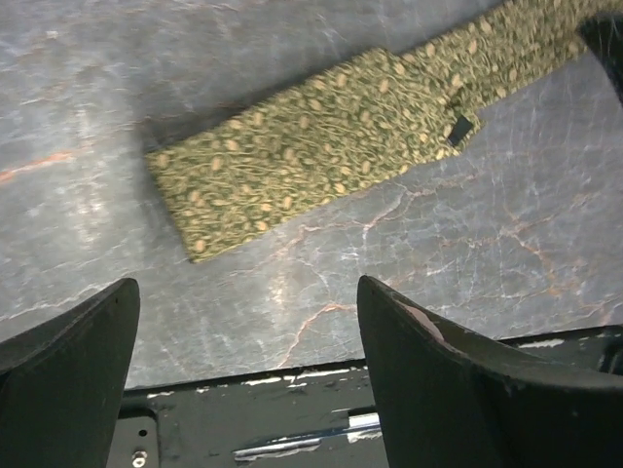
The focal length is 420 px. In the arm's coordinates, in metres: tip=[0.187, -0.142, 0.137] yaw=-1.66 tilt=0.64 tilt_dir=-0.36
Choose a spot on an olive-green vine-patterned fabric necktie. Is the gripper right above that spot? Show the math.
Olive-green vine-patterned fabric necktie: at (355, 126)
Where the gripper would land: (213, 222)
Gap right in the image ~ 0.092 m
Gap up in the image ~ 0.053 m
Image right, in the arm's axes = (cos(yaw), sin(yaw)) = (cos(-1.66), sin(-1.66)) = (-0.089, -0.996)
Image up, in the arm's axes = (-sin(yaw), cos(yaw)) = (0.996, -0.089)
Move = gap right * image right + gap up * image up = 0.092 * (-0.089, -0.996) + 0.053 * (0.996, -0.089) = (0.045, -0.096) m
New position = tip + move = (0.187, -0.142) + (0.045, -0.096) = (0.232, -0.238) m
Distance to move = sqrt(0.045**2 + (-0.096)**2) = 0.106 m
Lined up (within 0.02 m)? 0.106 >= 0.02, so no
